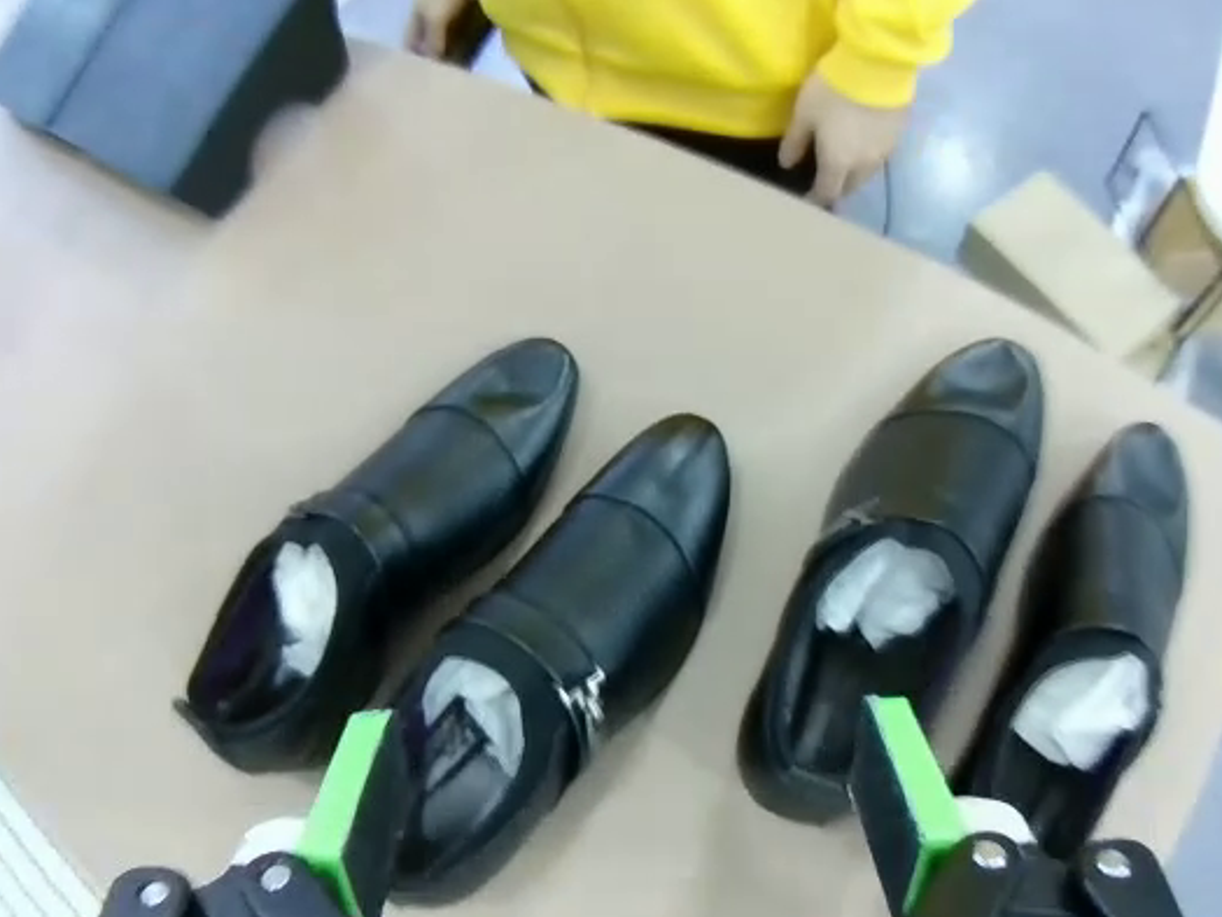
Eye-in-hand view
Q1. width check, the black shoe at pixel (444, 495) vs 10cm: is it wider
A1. no

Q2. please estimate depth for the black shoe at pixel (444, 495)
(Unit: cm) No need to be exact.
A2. The depth is 40cm.

